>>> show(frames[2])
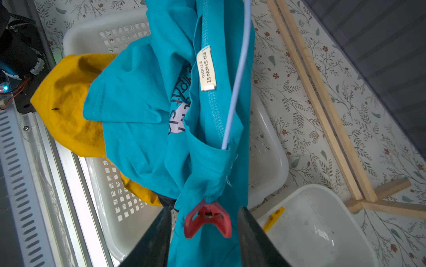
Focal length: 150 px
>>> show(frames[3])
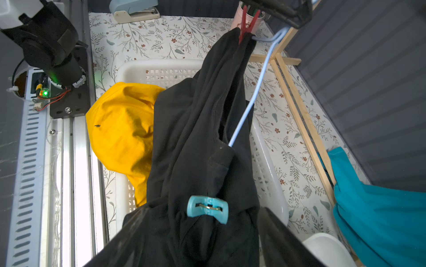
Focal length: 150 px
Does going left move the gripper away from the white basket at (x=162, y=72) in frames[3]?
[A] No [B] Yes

[A]

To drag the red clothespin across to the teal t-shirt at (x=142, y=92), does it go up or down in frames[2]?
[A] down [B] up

[B]

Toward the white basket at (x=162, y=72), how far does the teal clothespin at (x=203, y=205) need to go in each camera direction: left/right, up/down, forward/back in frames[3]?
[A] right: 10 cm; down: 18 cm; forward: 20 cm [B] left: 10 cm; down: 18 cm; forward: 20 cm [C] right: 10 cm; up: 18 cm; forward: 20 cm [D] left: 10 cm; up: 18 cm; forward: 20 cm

[D]

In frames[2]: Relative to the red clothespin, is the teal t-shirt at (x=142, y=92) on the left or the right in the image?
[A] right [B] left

[B]

